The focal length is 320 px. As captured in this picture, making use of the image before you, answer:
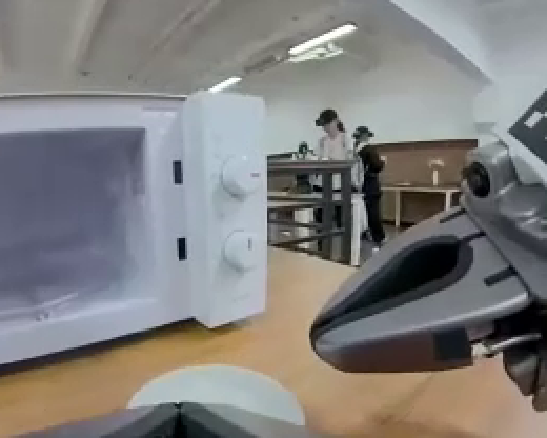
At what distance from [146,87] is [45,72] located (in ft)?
5.65

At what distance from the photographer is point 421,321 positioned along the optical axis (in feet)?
0.45

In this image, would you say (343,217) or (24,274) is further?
(343,217)

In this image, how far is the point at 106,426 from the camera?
0.230ft

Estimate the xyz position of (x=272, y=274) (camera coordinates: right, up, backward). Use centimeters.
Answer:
(0.0, -9.9, -56.9)

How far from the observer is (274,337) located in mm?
340

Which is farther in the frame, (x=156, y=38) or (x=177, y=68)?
(x=177, y=68)

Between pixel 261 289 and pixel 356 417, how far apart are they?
0.18 metres

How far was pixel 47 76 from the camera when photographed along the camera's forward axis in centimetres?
404.7

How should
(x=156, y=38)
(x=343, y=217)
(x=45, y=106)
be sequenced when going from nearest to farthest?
1. (x=45, y=106)
2. (x=343, y=217)
3. (x=156, y=38)

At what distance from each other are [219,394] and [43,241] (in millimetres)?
436

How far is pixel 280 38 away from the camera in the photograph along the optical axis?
15.211ft

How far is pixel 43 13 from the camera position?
9.706 feet

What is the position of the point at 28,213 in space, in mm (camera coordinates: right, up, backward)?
(-388, 17, -410)

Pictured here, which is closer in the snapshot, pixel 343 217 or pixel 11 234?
pixel 11 234

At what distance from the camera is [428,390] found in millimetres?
249

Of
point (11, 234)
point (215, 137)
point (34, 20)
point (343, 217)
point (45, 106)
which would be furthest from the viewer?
point (34, 20)

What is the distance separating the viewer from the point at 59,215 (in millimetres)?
446

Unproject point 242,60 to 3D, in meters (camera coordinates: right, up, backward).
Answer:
(-0.399, 2.617, -5.048)

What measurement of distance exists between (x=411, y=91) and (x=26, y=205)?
5284 mm

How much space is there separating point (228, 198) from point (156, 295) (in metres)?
0.12

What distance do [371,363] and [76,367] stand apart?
0.26m

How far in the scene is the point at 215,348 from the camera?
0.31 meters
